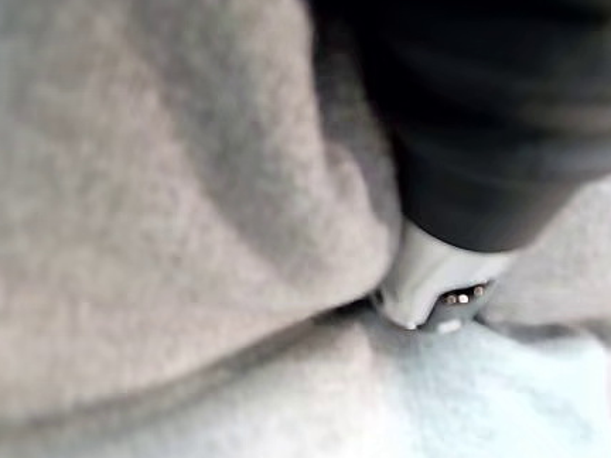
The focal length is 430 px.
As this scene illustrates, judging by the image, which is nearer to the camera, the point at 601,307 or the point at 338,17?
the point at 338,17

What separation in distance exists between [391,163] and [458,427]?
5.9cm

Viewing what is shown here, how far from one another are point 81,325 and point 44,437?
18 millimetres

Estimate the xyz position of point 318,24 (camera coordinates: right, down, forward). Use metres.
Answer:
(0.002, -0.029, 0.059)

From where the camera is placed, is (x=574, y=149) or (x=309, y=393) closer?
(x=574, y=149)

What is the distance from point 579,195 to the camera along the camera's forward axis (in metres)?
0.081

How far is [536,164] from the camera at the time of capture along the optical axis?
0.061 meters

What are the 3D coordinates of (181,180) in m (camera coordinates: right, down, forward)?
(-0.017, -0.007, 0.061)

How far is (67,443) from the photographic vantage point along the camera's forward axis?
6.8cm

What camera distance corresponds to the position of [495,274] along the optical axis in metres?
0.079

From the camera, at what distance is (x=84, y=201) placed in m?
0.057

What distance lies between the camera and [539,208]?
0.069 m

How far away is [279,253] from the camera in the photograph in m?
0.068

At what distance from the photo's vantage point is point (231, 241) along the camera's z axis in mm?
66

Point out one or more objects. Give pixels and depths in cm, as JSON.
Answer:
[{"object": "grey cushion", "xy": [112, 175], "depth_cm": 5.7}]
